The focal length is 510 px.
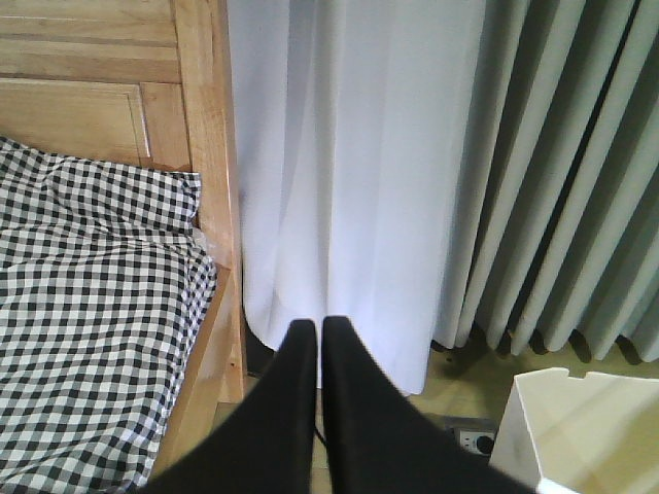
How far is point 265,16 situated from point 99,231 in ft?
1.427

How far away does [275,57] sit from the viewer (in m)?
0.878

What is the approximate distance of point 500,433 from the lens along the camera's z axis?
735 mm

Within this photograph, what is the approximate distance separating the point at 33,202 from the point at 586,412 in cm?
86.9

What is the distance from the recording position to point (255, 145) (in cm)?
93.9

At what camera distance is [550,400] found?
28.86 inches

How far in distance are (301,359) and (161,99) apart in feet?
2.520

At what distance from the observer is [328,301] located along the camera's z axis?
1008 mm

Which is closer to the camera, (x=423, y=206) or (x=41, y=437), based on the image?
(x=41, y=437)

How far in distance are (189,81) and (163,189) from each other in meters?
0.183

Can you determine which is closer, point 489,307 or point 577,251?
point 577,251

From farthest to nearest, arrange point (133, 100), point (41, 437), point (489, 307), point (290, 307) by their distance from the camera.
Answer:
point (489, 307), point (290, 307), point (133, 100), point (41, 437)

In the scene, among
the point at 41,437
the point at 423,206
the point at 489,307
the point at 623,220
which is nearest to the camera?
the point at 41,437

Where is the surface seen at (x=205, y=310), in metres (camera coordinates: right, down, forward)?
(-0.184, 0.139, 0.833)

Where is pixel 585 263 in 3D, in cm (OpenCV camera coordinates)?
(60.5, 8.8, 116.6)

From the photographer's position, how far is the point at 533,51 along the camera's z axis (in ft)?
3.044

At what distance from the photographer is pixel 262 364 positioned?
125.3 cm

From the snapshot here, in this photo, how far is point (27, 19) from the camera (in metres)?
0.730

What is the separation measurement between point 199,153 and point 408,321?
1.813 feet

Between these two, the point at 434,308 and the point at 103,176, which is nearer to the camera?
the point at 103,176

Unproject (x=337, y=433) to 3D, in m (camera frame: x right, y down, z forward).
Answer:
(0.003, 0.034, 0.082)

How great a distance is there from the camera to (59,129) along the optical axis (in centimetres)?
82.8

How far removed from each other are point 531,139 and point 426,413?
662 mm
